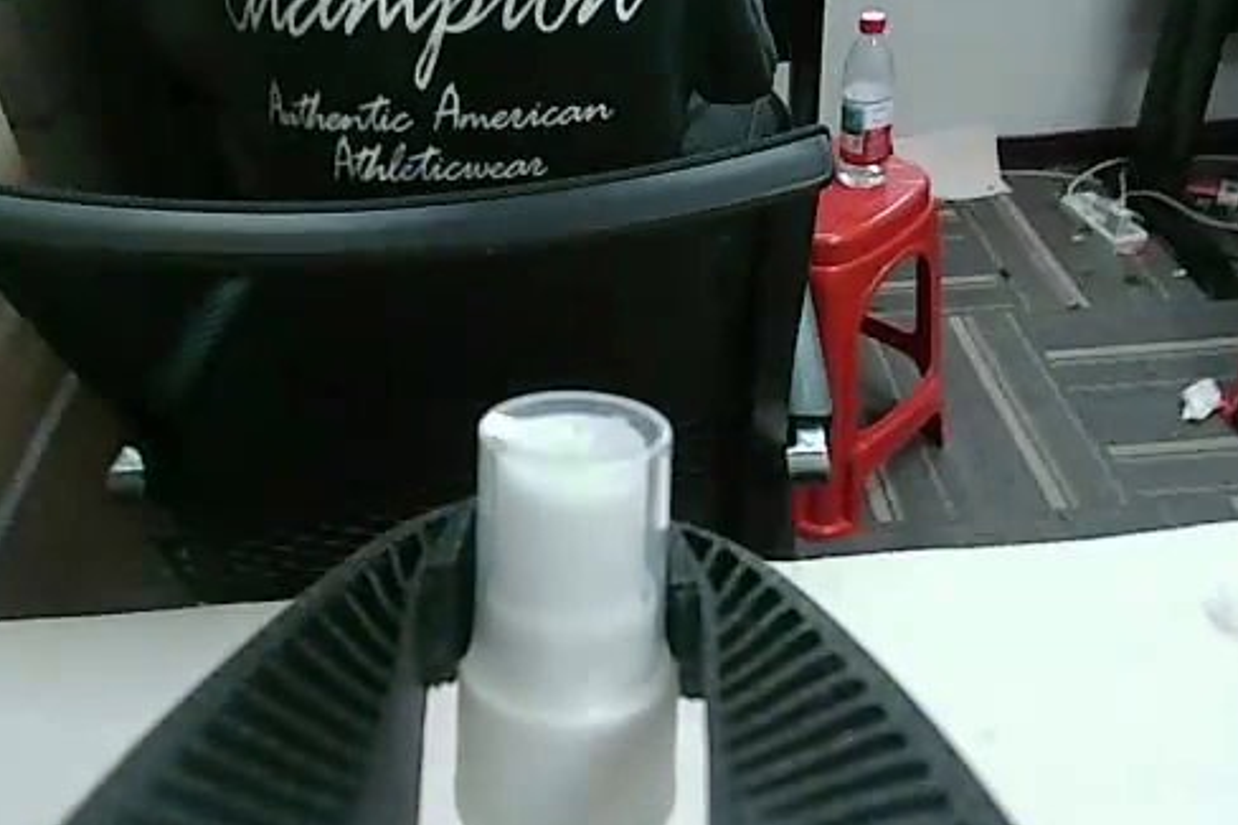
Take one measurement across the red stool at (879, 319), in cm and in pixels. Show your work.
True size ≈ 43.0 cm
Edges: (868, 475), (891, 163)
Size in the image = √((891 − 868)² + (475 − 163)²) = 313 px
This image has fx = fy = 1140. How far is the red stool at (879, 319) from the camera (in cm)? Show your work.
Distance from the camera = focal length × true size ÷ size in the image = 1140 × 43.0 ÷ 313 = 156.6 cm
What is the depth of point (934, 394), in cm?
169.4
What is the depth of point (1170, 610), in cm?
53.6
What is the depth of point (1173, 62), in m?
2.20
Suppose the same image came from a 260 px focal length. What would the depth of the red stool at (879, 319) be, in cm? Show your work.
Distance from the camera = focal length × true size ÷ size in the image = 260 × 43.0 ÷ 313 = 35.7 cm
